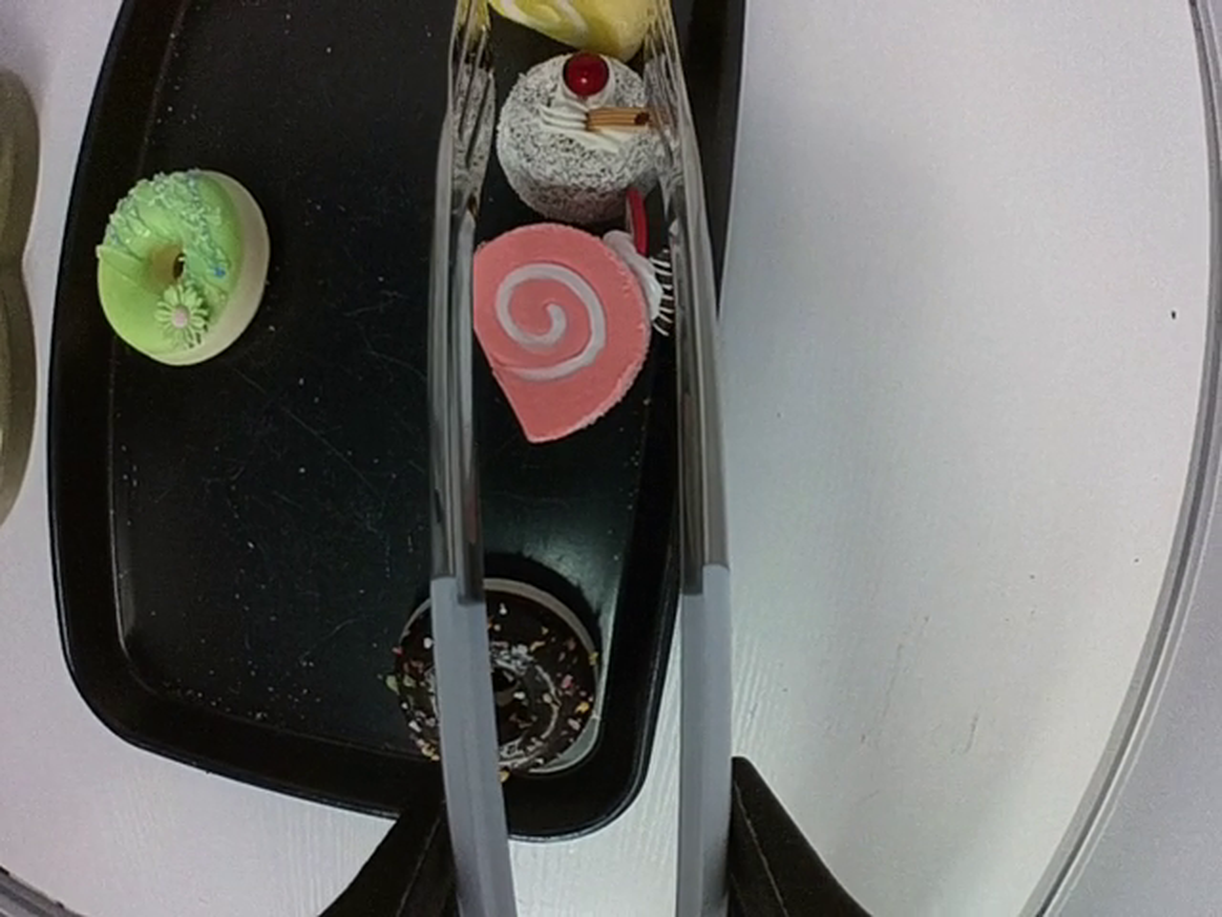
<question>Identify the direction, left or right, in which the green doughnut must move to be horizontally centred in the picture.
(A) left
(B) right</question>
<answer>(B)</answer>
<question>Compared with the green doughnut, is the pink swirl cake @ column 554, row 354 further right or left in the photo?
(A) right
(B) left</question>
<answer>(A)</answer>
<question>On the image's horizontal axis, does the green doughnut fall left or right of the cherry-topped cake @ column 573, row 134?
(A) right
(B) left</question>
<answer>(B)</answer>
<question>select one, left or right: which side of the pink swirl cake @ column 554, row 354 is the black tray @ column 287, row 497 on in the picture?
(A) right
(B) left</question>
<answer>(B)</answer>
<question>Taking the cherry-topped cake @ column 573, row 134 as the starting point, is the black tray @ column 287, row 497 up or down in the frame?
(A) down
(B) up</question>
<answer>(A)</answer>
